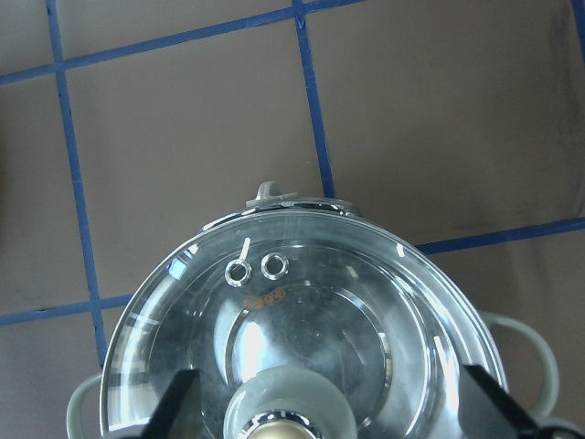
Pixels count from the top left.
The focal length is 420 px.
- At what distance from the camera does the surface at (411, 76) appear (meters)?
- 0.385 m
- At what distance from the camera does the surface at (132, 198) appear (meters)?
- 0.411 m
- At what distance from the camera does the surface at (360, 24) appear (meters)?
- 0.391 m
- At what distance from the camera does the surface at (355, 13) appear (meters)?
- 0.392 m
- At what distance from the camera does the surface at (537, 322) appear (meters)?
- 0.368 m
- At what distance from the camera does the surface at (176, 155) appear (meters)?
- 0.407 m
